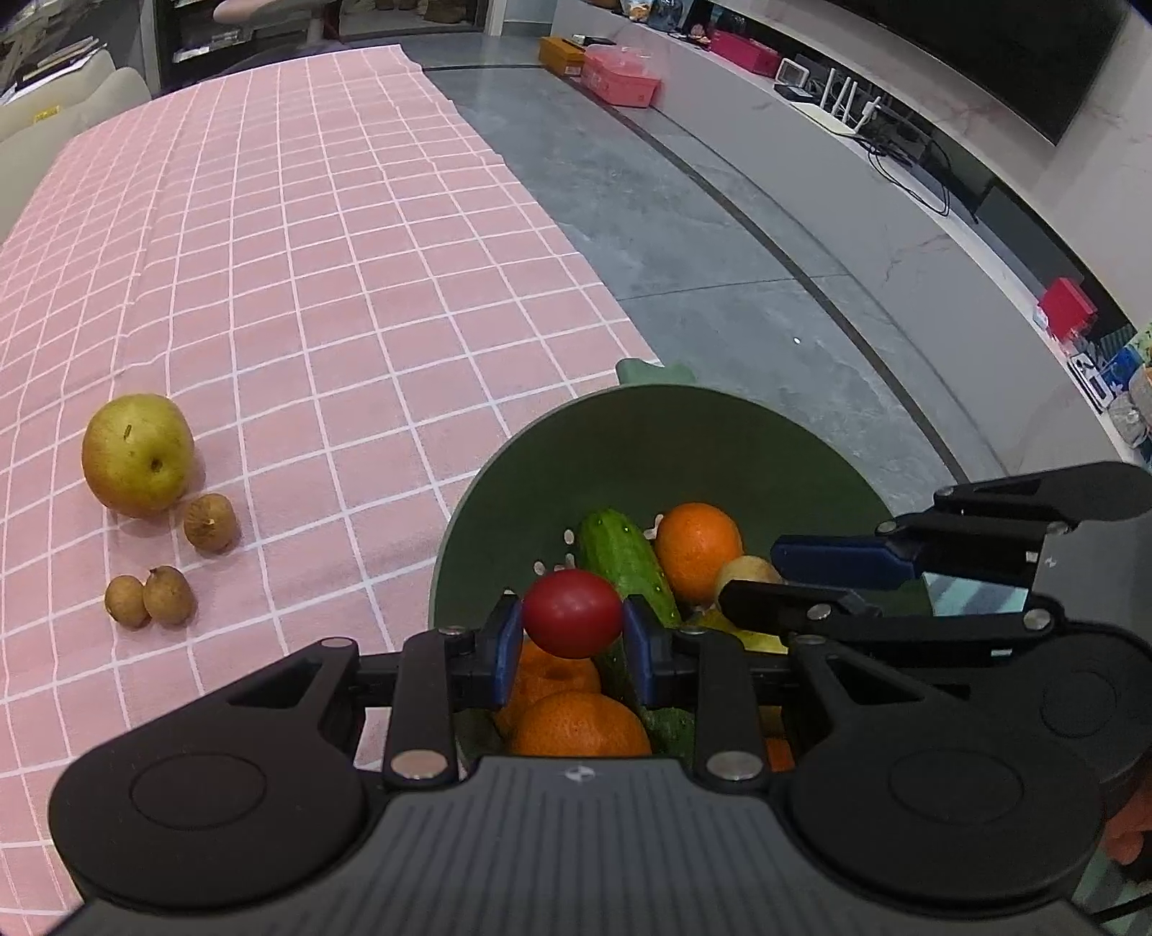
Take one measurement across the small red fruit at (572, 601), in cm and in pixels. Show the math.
Physical size ≈ 2.6 cm
Edge pixels: (572, 569), (572, 658)
Size in pixels = 658 - 569 = 89 px
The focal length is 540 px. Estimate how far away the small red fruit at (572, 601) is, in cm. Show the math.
Depth = focal length · physical size / size in pixels = 540 · 2.6 / 89 = 15.8 cm
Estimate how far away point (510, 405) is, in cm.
29.7
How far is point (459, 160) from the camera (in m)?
0.437
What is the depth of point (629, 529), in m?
0.226
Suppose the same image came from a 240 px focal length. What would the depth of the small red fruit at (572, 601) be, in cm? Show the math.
Depth = focal length · physical size / size in pixels = 240 · 2.6 / 89 = 7.0 cm
